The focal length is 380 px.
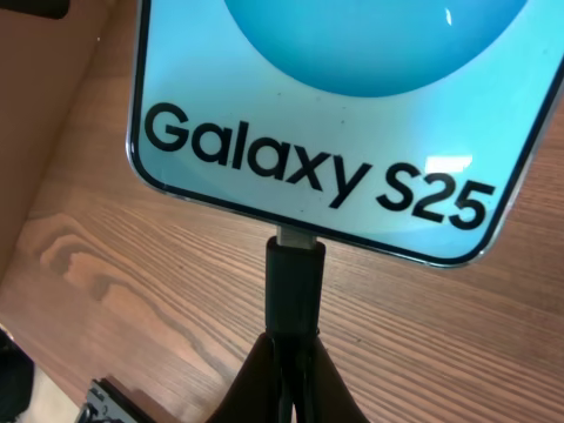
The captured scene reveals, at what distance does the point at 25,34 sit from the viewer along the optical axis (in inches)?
26.90

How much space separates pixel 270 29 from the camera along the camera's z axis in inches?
2.47

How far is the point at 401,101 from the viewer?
0.062 meters

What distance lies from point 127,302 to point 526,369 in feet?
1.581

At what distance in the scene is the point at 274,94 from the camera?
6.5cm

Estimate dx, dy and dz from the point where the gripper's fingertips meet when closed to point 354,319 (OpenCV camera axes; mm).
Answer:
(68, 70, 273)

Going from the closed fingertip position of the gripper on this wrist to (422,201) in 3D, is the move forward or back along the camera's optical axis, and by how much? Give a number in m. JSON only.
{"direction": "back", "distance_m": 0.030}

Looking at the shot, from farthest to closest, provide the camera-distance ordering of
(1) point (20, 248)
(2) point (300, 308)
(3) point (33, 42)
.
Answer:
(1) point (20, 248) > (3) point (33, 42) > (2) point (300, 308)

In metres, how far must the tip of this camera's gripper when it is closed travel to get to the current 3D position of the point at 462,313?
0.278

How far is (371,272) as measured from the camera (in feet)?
1.219

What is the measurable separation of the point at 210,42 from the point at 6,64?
802 mm

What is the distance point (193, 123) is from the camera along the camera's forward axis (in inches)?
2.68

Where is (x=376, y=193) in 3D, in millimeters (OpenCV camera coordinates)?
(16, -3, 66)

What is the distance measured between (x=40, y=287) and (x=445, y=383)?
2.185 feet

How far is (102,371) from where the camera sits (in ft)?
1.751

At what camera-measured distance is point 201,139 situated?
69mm

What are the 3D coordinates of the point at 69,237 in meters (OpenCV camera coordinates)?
(-0.367, 0.046, 0.665)

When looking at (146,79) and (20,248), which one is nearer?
(146,79)

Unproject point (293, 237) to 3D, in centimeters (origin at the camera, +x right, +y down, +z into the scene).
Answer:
(0.2, 0.6, 8.2)

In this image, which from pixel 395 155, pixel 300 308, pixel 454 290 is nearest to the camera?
pixel 395 155

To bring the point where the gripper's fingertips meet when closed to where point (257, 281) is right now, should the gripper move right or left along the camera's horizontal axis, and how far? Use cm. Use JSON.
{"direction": "left", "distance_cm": 2.9}

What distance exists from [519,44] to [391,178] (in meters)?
0.027

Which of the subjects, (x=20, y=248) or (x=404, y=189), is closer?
(x=404, y=189)

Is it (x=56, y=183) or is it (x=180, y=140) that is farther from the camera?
(x=56, y=183)

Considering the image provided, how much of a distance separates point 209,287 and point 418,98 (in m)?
0.441

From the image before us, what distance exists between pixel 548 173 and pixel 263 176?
0.336 metres

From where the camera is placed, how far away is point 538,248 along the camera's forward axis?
0.304 metres
